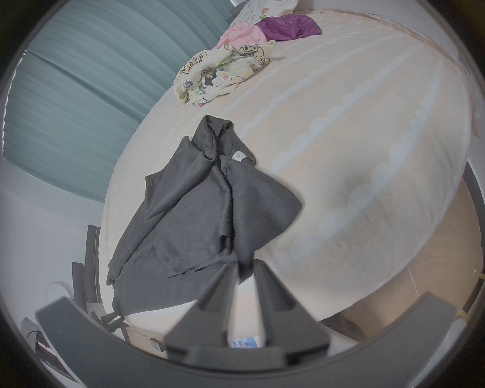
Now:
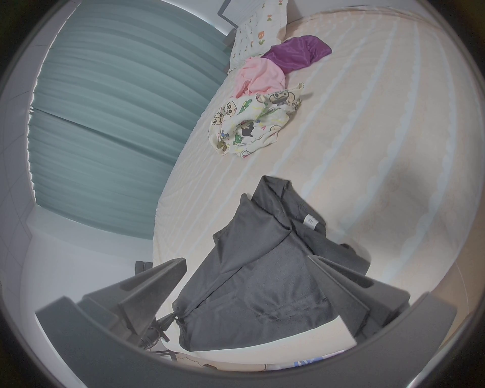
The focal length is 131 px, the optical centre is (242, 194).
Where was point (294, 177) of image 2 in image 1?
[238, 119]
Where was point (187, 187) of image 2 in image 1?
[144, 141]
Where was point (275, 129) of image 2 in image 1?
[236, 80]
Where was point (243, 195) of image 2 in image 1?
[185, 137]
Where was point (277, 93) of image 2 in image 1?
[247, 46]
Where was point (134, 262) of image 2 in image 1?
[87, 226]
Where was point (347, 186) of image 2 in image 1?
[288, 125]
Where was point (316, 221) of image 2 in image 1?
[244, 156]
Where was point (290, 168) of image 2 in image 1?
[237, 112]
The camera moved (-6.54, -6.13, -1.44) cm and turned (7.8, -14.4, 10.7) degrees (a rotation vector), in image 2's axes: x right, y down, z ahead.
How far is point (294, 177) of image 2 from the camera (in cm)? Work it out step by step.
In image 1: (238, 119)
Lens distortion: too large to triangulate
Depth ≈ 21.0 cm
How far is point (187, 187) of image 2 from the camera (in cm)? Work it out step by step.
In image 1: (144, 141)
Lens distortion: too large to triangulate
Depth ≈ 63.4 cm
